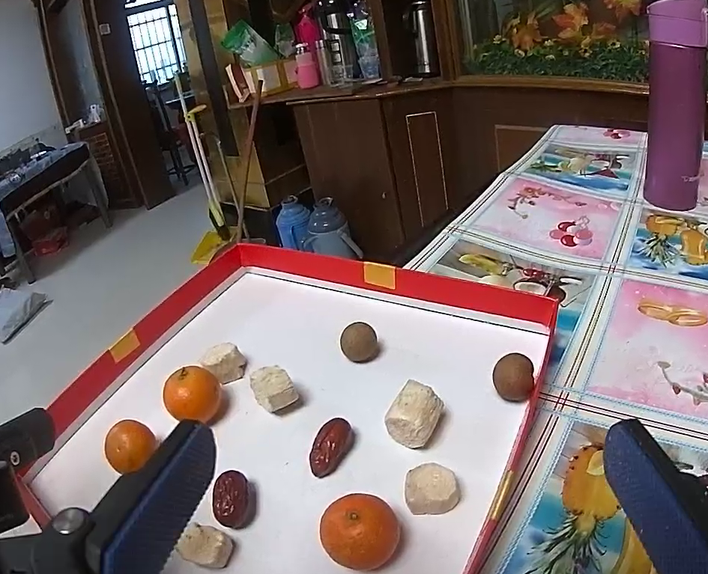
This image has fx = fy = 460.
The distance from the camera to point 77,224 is three hundred sixty-five centimetres.
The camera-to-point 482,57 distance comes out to one hundred thirty-five centimetres.
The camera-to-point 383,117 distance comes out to one hundred forty-six centimetres.
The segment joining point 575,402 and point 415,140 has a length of one hundred thirty-nine centimetres.
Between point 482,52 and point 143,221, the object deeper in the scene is point 143,221.
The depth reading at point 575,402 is twenty-three centimetres.
